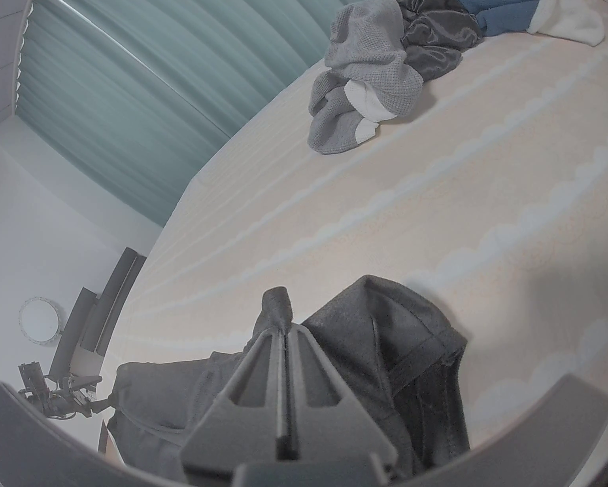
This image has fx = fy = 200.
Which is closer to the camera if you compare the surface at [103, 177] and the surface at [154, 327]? the surface at [154, 327]
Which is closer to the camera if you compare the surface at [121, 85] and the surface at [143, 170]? the surface at [121, 85]
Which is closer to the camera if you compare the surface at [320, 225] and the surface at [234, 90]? the surface at [320, 225]
